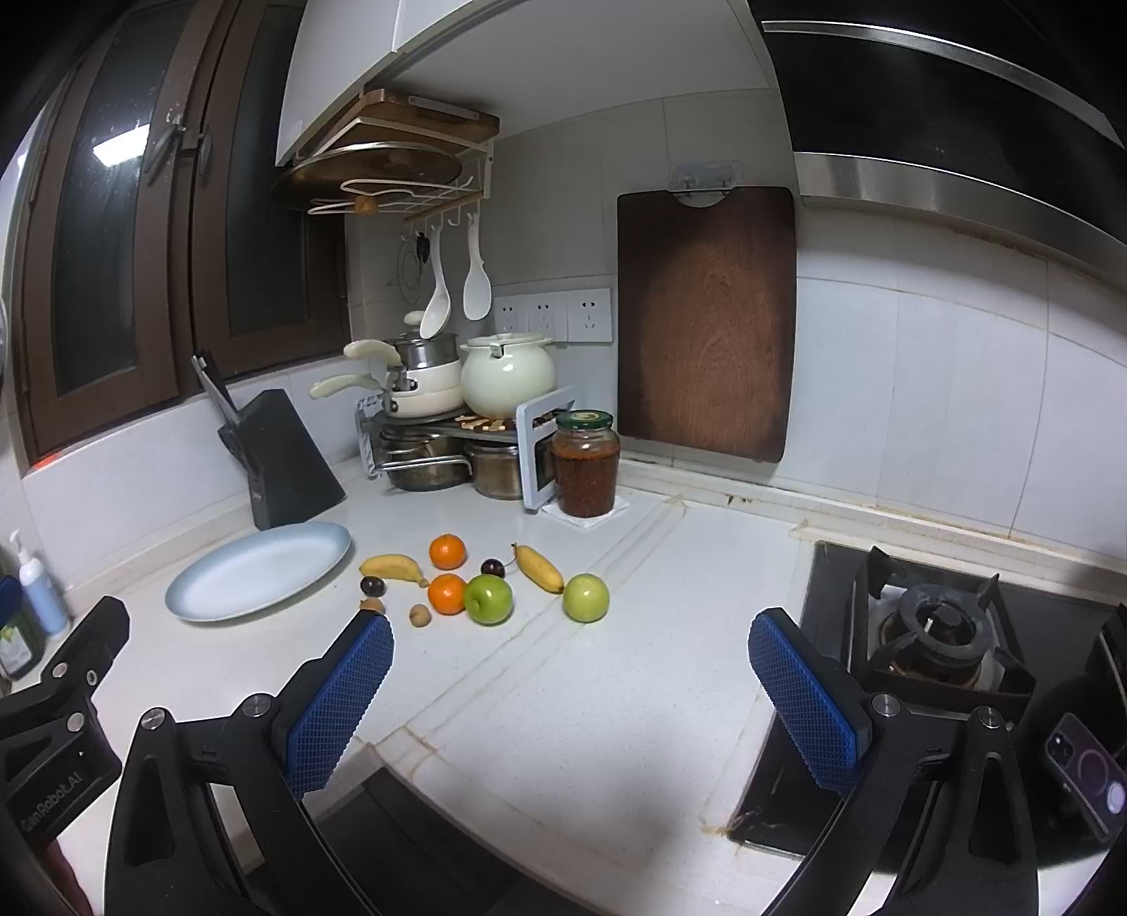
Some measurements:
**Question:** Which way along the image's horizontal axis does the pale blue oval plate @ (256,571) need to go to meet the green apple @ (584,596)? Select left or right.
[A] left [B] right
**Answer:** B

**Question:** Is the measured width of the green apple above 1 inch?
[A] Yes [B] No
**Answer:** A

